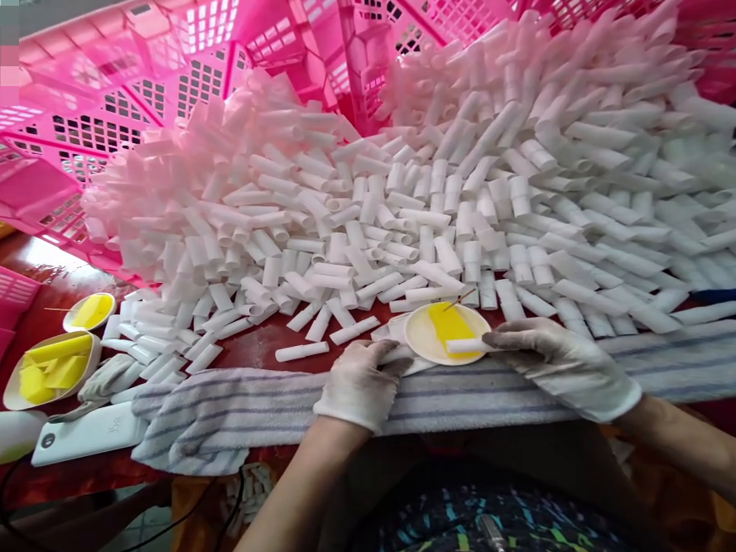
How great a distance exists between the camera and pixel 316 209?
0.364 meters

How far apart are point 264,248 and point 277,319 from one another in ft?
0.484

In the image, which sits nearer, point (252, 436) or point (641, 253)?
point (252, 436)

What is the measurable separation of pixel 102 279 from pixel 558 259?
0.825 meters

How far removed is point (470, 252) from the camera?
0.365m

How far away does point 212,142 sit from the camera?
1.194 feet

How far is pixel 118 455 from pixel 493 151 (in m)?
0.762

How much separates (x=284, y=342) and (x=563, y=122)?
0.549m

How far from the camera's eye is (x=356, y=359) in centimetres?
26.9

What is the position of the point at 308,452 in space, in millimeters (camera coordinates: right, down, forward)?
(-55, 215, 224)

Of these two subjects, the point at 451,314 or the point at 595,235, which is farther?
the point at 595,235

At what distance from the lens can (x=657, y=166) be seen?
380 mm

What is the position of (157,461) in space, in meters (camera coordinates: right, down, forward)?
(-0.248, 0.290, 0.272)

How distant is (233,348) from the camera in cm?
37.3

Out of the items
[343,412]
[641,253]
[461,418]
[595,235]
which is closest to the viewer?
[343,412]

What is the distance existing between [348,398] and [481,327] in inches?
7.41

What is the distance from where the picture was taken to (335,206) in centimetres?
36.5

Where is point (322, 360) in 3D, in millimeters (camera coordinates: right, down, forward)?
(-66, 158, 354)

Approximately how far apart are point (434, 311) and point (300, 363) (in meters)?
0.210

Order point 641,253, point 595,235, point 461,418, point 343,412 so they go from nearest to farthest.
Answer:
point 343,412 < point 461,418 < point 641,253 < point 595,235

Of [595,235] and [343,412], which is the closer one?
[343,412]

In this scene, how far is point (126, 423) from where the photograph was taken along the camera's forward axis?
0.301m

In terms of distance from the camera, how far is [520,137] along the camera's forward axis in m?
0.408
